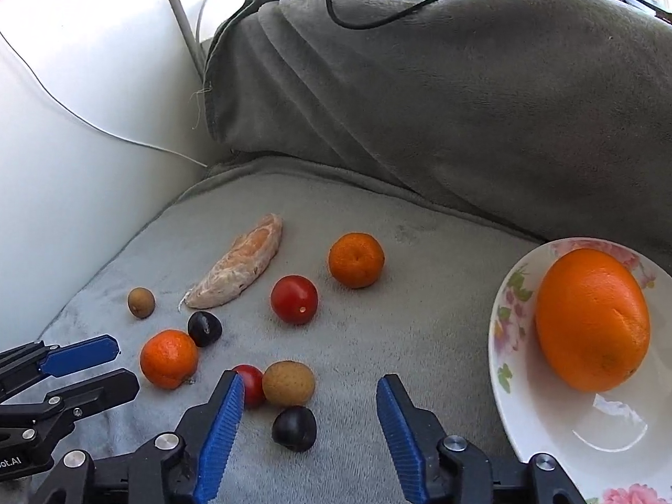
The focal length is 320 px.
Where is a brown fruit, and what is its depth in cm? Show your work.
Position in the image: (289, 384)
Opposite edges: (262, 383), (315, 383)
Apparent size = 315 - 262 = 53 px
Real size ≈ 2.8 cm
Depth = focal length * real size / apparent size = 320 * 2.8 / 53 = 16.9 cm
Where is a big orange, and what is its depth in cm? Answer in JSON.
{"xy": [169, 358], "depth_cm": 18.6}
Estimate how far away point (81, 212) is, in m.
0.302
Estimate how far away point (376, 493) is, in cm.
13.1
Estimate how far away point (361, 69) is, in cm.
19.5
